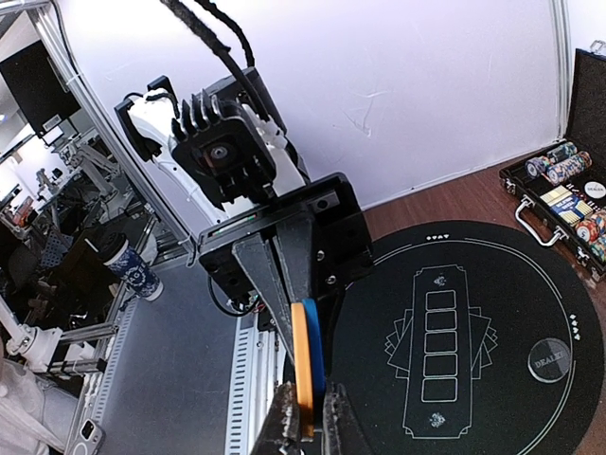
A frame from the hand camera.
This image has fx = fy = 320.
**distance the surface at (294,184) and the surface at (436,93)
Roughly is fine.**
52 cm.

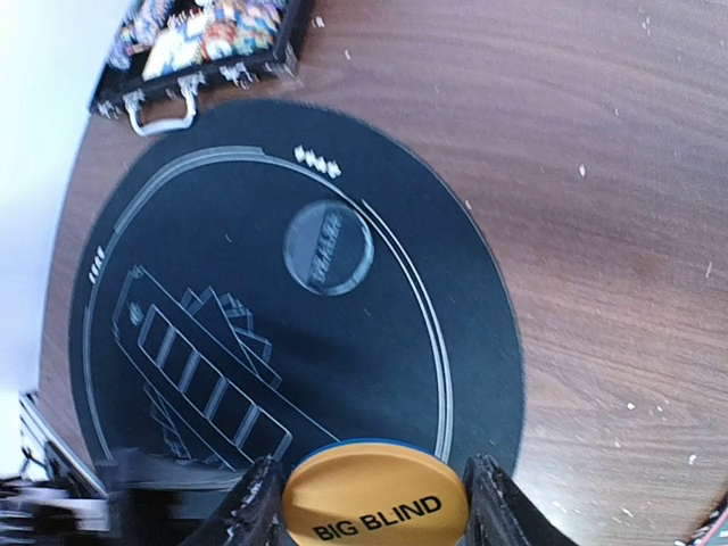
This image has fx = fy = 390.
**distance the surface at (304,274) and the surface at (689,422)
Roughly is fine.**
28 cm.

